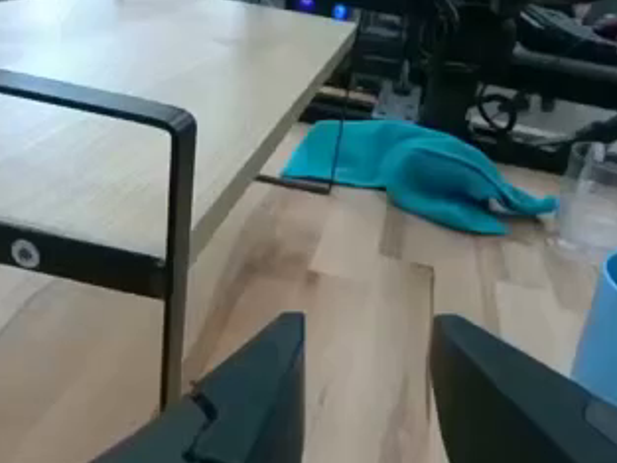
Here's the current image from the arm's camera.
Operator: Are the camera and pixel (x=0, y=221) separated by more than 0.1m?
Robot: Yes.
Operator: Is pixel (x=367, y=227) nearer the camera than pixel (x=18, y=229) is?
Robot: No.
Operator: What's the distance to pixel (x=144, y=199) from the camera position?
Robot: 0.18m.
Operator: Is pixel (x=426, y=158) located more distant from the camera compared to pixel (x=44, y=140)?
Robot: Yes.
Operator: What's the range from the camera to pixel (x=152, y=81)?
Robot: 0.29m.
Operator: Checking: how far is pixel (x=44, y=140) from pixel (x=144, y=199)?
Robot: 0.05m.
